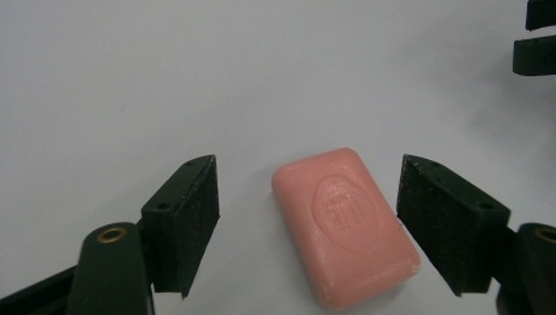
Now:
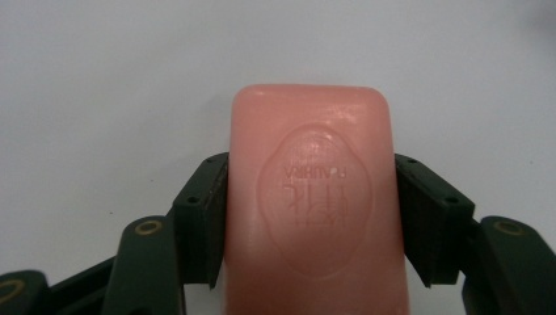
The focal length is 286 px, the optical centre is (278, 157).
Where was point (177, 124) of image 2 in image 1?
[246, 174]
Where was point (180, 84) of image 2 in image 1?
[248, 150]
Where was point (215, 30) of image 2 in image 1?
[269, 119]
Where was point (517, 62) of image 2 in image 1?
[463, 142]
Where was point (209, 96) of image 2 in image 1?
[266, 158]
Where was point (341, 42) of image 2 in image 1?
[349, 128]
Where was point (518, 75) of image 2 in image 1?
[464, 150]
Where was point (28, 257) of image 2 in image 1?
hidden
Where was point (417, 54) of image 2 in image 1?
[398, 136]
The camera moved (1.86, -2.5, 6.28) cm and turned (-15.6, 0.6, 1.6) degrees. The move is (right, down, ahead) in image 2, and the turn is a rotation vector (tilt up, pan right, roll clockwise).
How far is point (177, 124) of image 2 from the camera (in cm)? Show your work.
Match in image 1: (246, 174)
Lens distortion: small
With the camera's turn undone = (246, 174) rotated by (15.6, -0.6, -1.6) degrees = (242, 96)
Disparity in x = 242 - 177 = 65 px
Pixels from centre = 242 - 278 = -36 px
Depth = (focal length · move right - pixels from centre · move ahead) / disparity = (286 · 1.86 - (-36) · 6.28) / 65 = (531.96 - (-226.08)) / 65 = 758.04 / 65 = 11.7 cm
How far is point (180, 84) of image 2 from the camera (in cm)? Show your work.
Match in image 1: (248, 150)
Lens distortion: small
With the camera's turn undone = (248, 150) rotated by (15.6, -0.6, -1.6) degrees = (242, 70)
Disparity in x = 242 - 180 = 62 px
Pixels from centre = 242 - 278 = -36 px
Depth = (focal length · move right - pixels from centre · move ahead) / disparity = (286 · 1.86 - (-36) · 6.28) / 62 = (531.96 - (-226.08)) / 62 = 758.04 / 62 = 12.2 cm
